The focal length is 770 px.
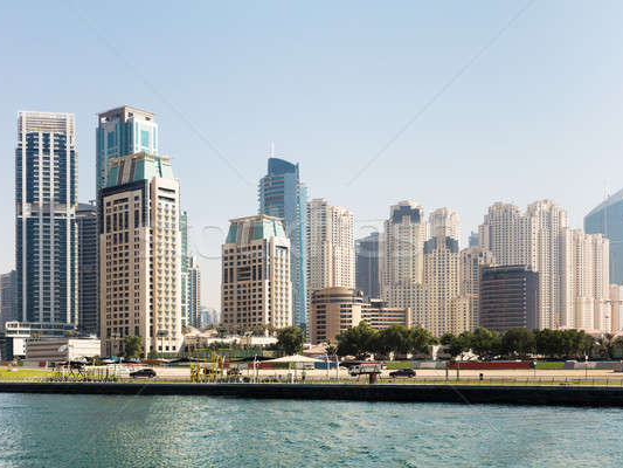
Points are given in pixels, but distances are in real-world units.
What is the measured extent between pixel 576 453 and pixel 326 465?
1873 cm

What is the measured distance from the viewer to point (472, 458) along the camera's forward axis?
56056mm

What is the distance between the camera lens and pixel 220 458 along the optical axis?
191 feet

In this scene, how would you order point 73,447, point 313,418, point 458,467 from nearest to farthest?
point 458,467 < point 73,447 < point 313,418

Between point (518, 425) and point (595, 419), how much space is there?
27.7ft

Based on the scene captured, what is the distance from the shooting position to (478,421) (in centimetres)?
7304

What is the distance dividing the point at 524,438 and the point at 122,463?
32.3 m

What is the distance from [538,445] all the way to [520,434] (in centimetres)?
502

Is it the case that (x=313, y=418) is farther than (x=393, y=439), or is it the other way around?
(x=313, y=418)

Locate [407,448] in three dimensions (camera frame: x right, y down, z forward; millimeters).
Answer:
(7462, 16715, 60139)

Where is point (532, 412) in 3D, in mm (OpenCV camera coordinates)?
(22742, 18364, 79722)

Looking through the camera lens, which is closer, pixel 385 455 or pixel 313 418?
pixel 385 455

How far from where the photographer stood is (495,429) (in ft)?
223

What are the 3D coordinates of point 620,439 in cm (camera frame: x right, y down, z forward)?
(2492, 1658, 6266)

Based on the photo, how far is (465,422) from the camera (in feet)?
238

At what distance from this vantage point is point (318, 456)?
57.7m

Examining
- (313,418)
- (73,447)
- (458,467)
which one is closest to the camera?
(458,467)

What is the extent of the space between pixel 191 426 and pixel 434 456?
2712 cm

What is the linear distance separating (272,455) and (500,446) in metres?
17.8

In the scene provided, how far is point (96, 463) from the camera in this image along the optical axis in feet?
183

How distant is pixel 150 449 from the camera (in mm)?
61749

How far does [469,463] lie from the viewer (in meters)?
54.2
